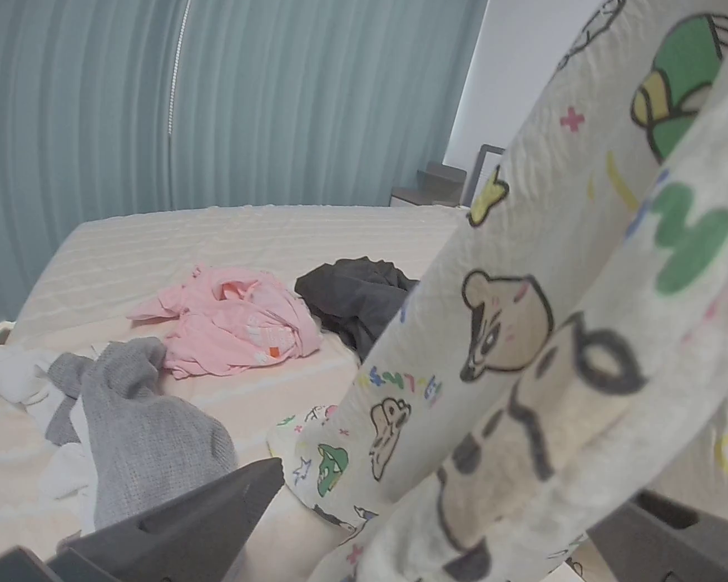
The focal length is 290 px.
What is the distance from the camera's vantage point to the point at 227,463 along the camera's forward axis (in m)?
0.214

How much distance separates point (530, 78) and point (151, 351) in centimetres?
204.6

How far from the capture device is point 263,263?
0.652m

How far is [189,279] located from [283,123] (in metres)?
1.064

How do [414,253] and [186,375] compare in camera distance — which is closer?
[186,375]

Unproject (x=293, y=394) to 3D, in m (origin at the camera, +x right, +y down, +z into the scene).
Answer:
(-0.089, 0.125, 0.341)

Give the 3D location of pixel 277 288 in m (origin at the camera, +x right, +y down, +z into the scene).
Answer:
(-0.128, -0.004, 0.428)

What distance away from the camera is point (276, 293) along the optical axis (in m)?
0.410

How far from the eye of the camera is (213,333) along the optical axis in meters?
0.365

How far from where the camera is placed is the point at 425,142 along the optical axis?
182.1cm

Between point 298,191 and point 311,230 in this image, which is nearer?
point 311,230

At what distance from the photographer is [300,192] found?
1.504m

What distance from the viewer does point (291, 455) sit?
0.241 meters

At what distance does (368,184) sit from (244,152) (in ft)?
2.479

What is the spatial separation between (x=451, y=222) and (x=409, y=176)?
0.732m

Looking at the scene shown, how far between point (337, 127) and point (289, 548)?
1.648m

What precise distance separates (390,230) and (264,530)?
38.28 inches

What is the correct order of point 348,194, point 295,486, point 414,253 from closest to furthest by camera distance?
point 295,486 < point 414,253 < point 348,194

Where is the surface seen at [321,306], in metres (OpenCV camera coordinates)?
(-0.066, 0.024, 0.454)

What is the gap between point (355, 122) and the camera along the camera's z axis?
58.29 inches

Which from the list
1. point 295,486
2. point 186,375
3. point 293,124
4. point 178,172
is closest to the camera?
point 295,486

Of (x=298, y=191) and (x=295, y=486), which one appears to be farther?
(x=298, y=191)

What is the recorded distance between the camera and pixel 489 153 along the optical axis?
5.296 feet
